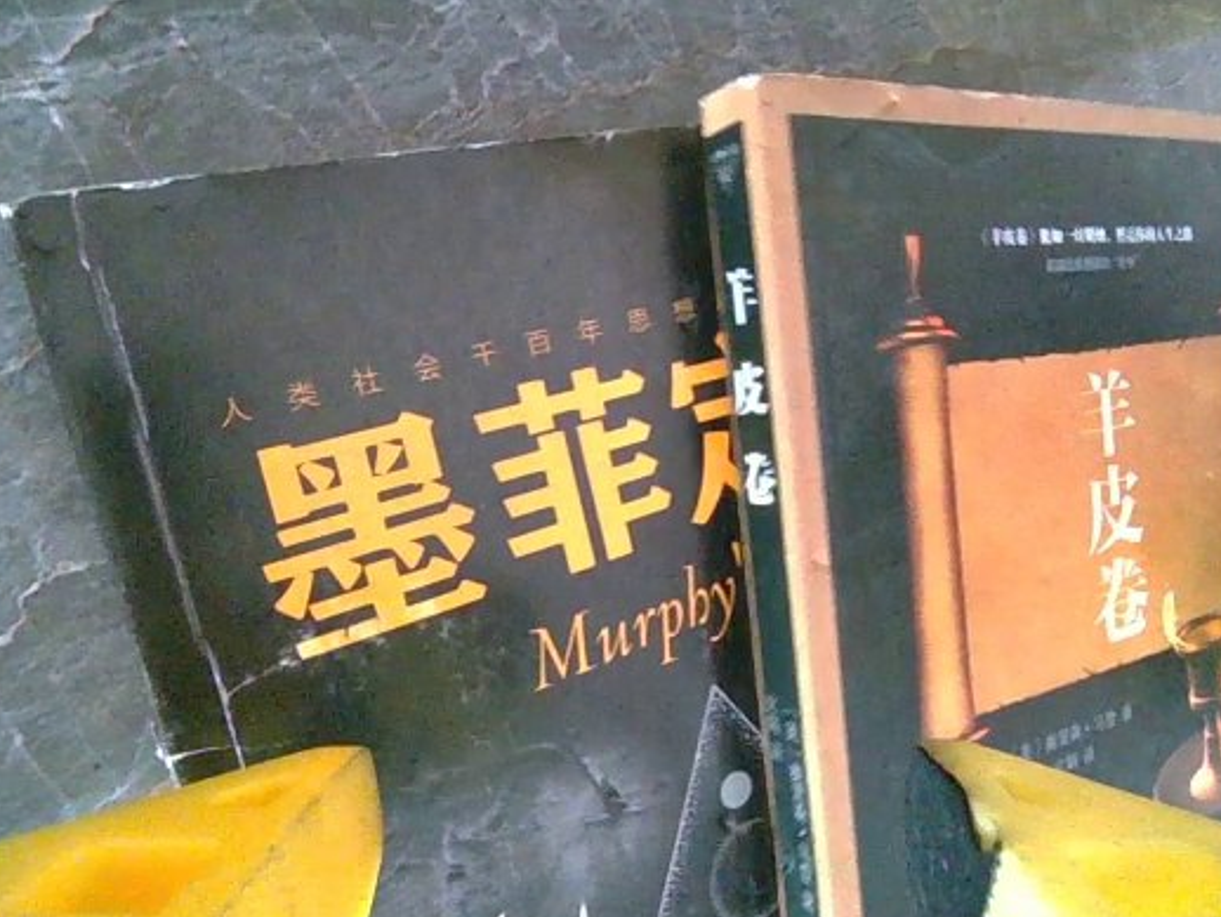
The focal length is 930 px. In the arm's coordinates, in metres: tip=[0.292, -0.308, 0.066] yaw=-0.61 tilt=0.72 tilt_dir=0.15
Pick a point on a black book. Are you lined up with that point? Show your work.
Black book: pixel (430, 541)
Spot straight below the gripper: (497, 712)
Error right in the picture ~ -0.009 m
Error up in the picture ~ 0.023 m
Picture right, in the arm's axes = (cos(yaw), sin(yaw)) = (cos(-0.61), sin(-0.61)) = (0.820, -0.573)
Picture up, in the arm's axes = (-sin(yaw), cos(yaw)) = (0.573, 0.820)
Move = error right * picture right + error up * picture up = -0.009 * (0.820, -0.573) + 0.023 * (0.573, 0.820) = (0.006, 0.024) m
Target = tip + move = (0.292, -0.308) + (0.006, 0.024) = (0.298, -0.284) m
Length of the move = sqrt(0.006**2 + 0.024**2) = 0.025 m
Lined up (within 0.02 m)? 0.025 >= 0.02, so no
